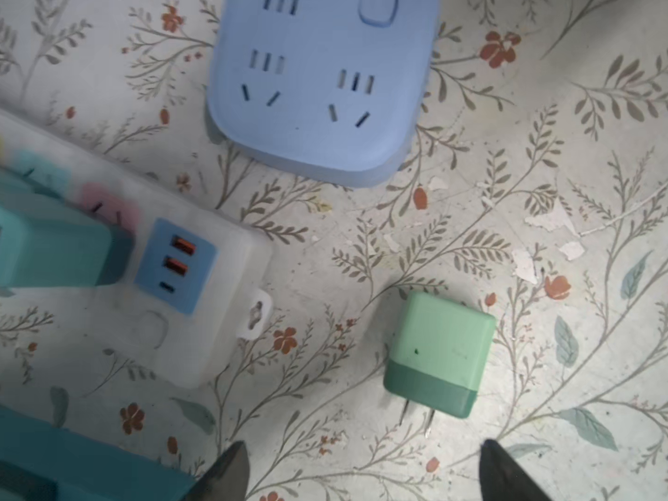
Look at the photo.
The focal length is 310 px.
If the light green plug were spun around to face directly toward the teal adapter block seen at (37,483), which side of the picture would it be facing, right or left?
A. left B. right
A
Sweeping a vertical line from the image's left edge toward its right, would it reach the white power strip before the teal adapter block seen at (37,483)?
A. yes B. no
B
For a narrow frame that holds only half the photo, right or left, which half should go in so the light green plug is included?
A. left B. right
B
